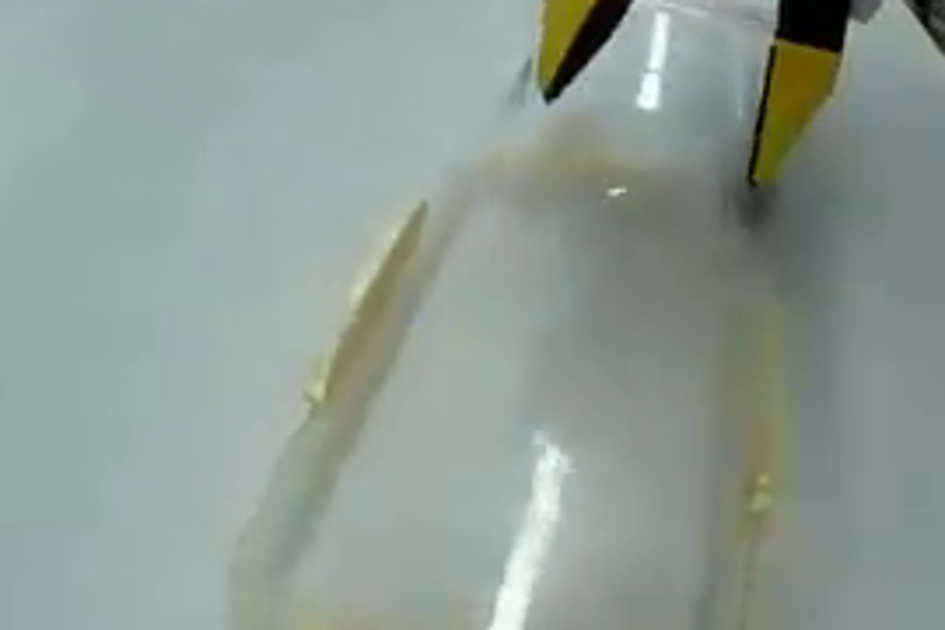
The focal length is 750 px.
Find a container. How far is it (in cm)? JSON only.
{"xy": [509, 537], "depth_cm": 16.4}
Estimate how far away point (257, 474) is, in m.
0.172
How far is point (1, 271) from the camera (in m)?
0.218
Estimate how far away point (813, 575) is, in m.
0.159
